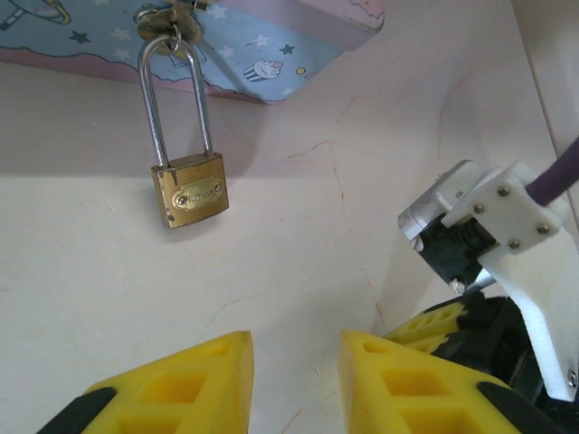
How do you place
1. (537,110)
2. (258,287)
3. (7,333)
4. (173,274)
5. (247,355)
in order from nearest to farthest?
1. (247,355)
2. (7,333)
3. (173,274)
4. (258,287)
5. (537,110)

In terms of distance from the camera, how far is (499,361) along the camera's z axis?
0.14 meters

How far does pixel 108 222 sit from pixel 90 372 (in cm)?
5.6

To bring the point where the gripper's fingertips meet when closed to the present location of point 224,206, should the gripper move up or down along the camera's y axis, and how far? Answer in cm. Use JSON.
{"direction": "up", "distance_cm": 3.9}

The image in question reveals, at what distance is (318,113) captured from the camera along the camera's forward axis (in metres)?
0.23

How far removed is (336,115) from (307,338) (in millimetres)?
143

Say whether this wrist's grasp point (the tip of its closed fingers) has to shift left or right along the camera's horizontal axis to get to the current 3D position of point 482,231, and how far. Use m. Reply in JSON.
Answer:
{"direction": "right", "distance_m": 0.064}

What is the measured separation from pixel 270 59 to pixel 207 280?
0.10 m

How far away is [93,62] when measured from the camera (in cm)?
14.1

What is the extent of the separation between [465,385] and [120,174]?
141mm

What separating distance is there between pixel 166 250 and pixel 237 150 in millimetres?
64

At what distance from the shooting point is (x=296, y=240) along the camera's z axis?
0.20 m

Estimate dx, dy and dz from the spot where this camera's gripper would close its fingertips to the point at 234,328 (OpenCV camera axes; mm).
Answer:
(-27, 18, 70)

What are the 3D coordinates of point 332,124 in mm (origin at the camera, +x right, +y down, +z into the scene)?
(28, -59, 233)

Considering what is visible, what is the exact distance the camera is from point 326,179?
21.9 cm

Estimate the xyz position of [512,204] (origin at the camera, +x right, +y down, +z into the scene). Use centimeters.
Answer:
(7.6, -0.3, 12.1)

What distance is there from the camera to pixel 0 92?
0.13m

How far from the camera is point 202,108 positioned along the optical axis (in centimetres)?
14.5

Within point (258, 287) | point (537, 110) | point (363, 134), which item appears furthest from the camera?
point (537, 110)

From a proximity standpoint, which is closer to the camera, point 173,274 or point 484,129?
point 173,274

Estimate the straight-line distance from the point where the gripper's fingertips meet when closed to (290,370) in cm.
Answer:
9.3

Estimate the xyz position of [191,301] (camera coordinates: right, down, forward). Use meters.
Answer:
(-0.043, 0.038, 0.154)

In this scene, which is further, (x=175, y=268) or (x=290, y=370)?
(x=290, y=370)

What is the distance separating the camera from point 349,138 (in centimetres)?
24.0

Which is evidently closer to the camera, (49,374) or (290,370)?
(49,374)

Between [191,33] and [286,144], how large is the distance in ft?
0.28

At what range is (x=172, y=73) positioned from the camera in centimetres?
15.9
